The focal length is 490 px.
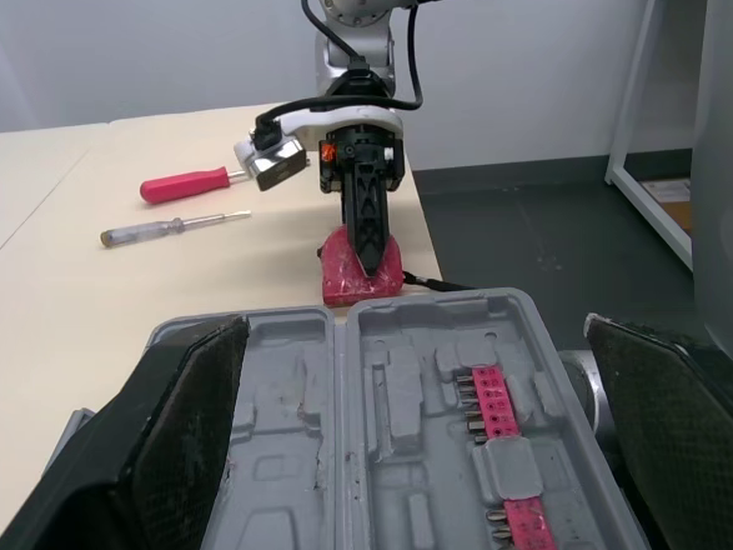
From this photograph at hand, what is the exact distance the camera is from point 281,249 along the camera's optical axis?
412mm

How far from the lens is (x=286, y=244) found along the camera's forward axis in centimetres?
41.8

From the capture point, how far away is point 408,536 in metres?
0.22

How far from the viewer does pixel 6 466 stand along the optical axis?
280 mm

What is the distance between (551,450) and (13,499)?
0.28 m

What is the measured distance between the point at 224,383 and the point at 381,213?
0.25 m

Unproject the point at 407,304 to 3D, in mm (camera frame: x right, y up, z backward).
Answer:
(27, -19, -313)

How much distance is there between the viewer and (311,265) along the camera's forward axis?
391 millimetres

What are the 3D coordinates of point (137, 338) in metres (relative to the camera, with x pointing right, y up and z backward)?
(-0.161, -0.045, -0.349)

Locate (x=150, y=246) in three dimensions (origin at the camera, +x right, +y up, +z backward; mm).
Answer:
(-190, 24, -436)

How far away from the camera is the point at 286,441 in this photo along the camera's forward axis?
25.8cm

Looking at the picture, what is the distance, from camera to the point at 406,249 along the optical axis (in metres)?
0.39

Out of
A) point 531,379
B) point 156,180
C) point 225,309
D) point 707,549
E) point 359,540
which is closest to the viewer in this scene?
point 707,549

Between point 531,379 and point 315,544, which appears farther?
point 531,379

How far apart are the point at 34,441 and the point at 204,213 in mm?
244

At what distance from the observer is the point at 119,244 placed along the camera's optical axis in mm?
443

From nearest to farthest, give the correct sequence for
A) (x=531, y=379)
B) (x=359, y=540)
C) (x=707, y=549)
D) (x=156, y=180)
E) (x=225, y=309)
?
(x=707, y=549)
(x=359, y=540)
(x=531, y=379)
(x=225, y=309)
(x=156, y=180)

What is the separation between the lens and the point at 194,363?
7.3 cm

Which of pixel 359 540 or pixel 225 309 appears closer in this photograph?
pixel 359 540

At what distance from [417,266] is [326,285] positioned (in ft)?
0.24

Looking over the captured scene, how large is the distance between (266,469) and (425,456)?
0.08 metres

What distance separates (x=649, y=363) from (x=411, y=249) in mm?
313
